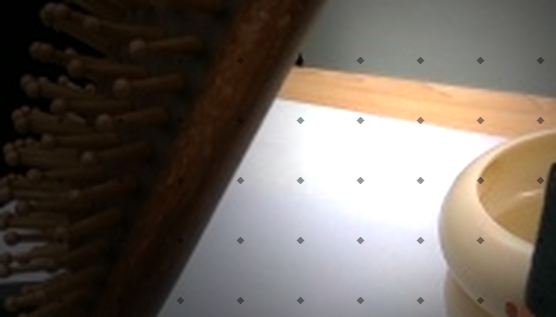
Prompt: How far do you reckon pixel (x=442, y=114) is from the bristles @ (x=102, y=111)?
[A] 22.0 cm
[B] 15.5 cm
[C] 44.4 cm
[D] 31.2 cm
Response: C

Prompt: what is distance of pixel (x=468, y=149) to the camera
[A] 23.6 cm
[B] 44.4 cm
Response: B

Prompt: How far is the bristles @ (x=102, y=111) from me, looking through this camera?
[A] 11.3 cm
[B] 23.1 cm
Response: A

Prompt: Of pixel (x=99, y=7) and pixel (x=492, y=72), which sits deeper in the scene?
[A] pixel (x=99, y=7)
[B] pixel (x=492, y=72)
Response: B

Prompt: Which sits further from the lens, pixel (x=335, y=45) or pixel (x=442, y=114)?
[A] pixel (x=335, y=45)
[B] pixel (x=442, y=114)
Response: A

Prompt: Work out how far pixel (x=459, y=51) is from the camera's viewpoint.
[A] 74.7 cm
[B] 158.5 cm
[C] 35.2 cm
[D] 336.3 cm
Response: B

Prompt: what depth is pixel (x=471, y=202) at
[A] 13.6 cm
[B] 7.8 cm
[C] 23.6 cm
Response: C

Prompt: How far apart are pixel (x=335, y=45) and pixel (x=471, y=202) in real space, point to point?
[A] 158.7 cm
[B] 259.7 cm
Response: A

